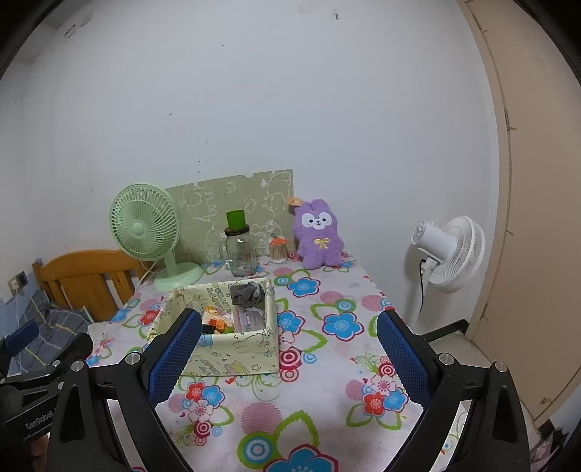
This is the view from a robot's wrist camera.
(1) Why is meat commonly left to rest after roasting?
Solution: Resting allows the juices to redistribute, so that less liquid is lost when the meat is carved.
(2) Distance of the purple plush rabbit at x=319, y=236 relative to pixel x=338, y=218? Reply in plain English.
Solution: Pixel x=338, y=218 and the purple plush rabbit at x=319, y=236 are 163 millimetres apart.
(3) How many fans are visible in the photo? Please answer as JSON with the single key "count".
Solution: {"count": 2}
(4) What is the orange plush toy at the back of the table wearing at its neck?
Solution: The plush toy is purple rather than orange, and it has a yellow bow at its neck.
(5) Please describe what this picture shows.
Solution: The picture shows a robot's black gripper before a table with a floral covering, on which stand an open box of assorted items, a jar and other objects against a plain pale wall.
